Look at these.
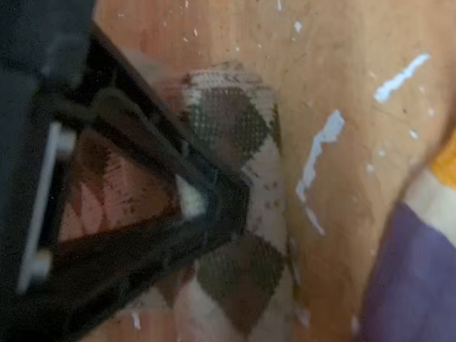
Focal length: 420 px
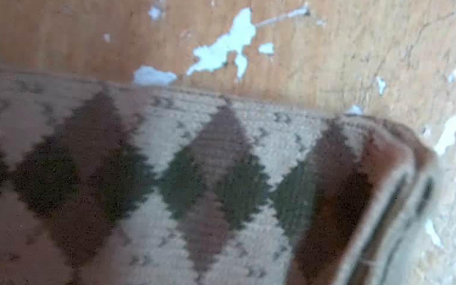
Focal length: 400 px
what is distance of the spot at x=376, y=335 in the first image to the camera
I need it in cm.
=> 12.2 cm
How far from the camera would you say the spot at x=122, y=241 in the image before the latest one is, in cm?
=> 11.5 cm
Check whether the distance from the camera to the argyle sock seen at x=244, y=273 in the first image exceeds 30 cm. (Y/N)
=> N
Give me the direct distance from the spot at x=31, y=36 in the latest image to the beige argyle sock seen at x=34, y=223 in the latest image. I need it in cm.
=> 4.3 cm
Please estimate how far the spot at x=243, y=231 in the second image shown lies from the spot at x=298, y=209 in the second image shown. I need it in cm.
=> 1.4 cm
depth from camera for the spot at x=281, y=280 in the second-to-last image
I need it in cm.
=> 13.9 cm
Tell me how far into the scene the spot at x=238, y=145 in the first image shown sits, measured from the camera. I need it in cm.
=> 13.1 cm
